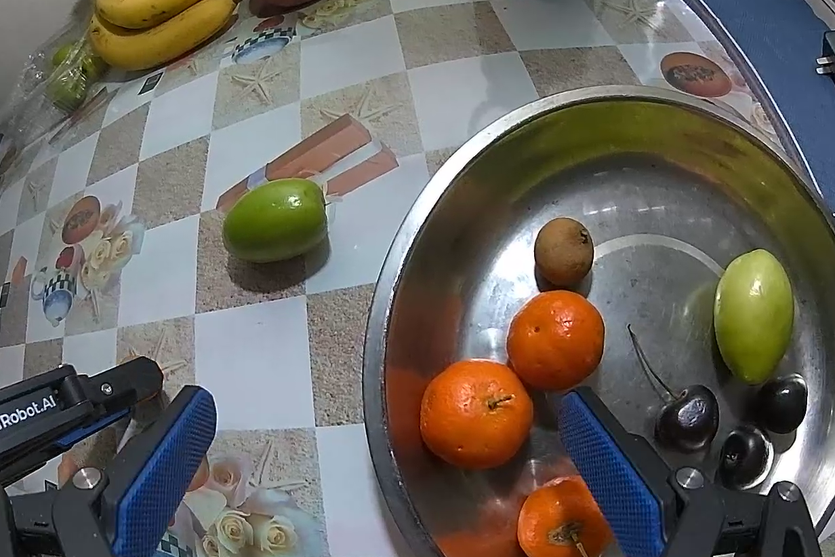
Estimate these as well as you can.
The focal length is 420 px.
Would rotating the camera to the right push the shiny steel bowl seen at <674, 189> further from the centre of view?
no
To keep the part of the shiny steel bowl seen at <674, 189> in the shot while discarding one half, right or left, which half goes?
left
